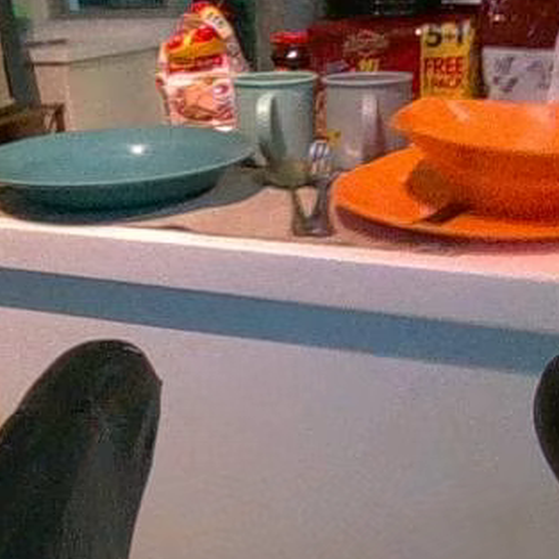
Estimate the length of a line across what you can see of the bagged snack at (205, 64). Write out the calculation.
Actual size ≈ 9.8 cm
Opposite edges: (160, 61), (247, 67)
Size in pixels = √((247 - 160)² + (67 - 61)²) = 87 px
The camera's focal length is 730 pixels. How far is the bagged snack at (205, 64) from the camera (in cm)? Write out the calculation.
Distance = focal length × actual size / size in pixels = 730 × 9.8 / 87 = 82.2 cm
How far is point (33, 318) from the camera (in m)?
0.57
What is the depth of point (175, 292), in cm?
50.6
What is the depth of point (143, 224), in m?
0.51
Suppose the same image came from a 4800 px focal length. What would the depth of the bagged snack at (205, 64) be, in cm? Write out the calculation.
Distance = focal length × actual size / size in pixels = 4800 × 9.8 / 87 = 540.7 cm
